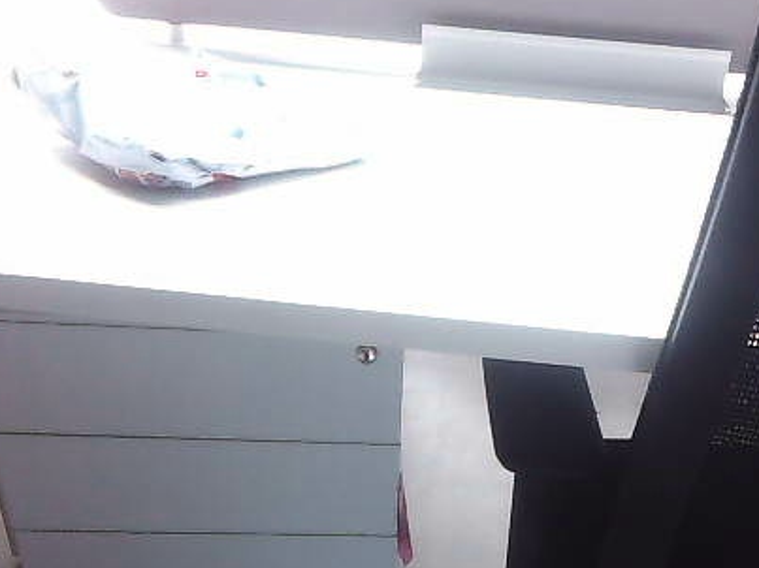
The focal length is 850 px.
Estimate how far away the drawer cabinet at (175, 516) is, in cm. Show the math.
True size ~ 39.9 cm
Edge pixels: (5, 513), (395, 522)
Size in the image = sqrt((395 - 5)**2 + (522 - 513)**2) = 390 px
Depth = focal length * true size / size in the image = 850 * 39.9 / 390 = 87.0 cm
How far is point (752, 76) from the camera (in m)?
0.353
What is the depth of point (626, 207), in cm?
69.6
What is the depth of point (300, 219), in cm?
61.7
